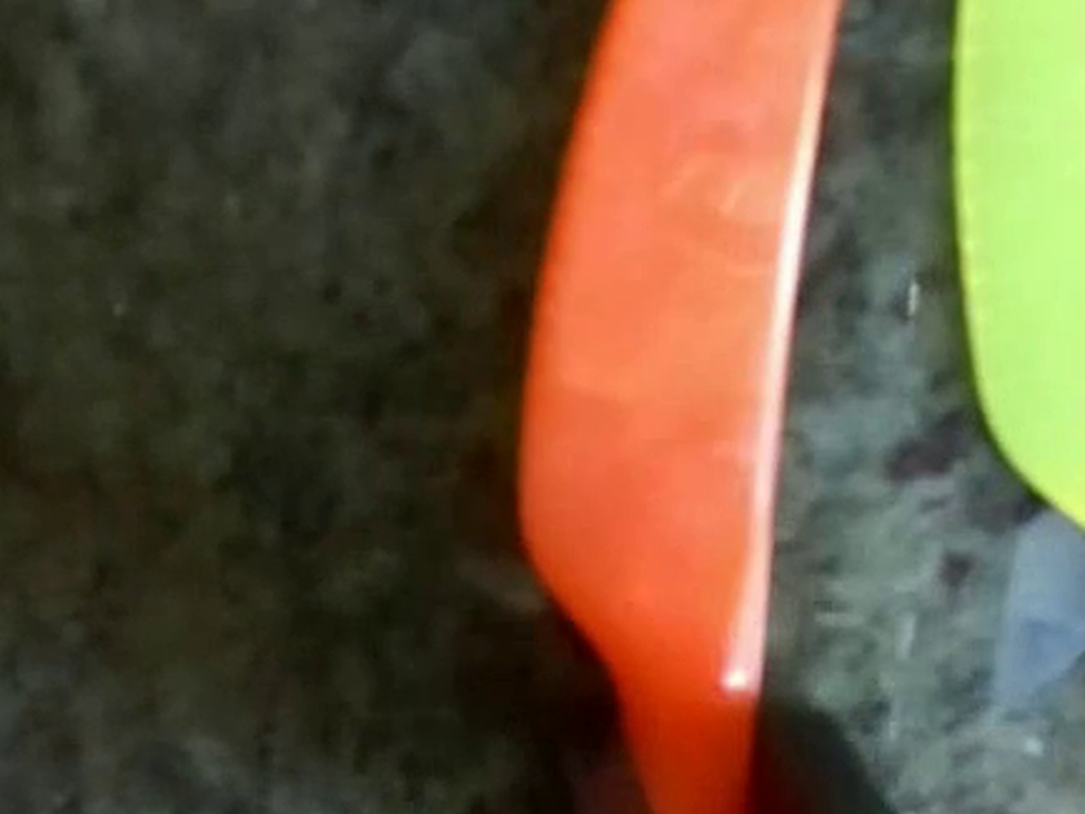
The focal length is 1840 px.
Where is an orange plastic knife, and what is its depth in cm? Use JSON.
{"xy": [672, 249], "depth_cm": 14.6}
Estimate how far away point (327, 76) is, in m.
0.152
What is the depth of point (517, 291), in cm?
15.7
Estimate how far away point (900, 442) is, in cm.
15.9
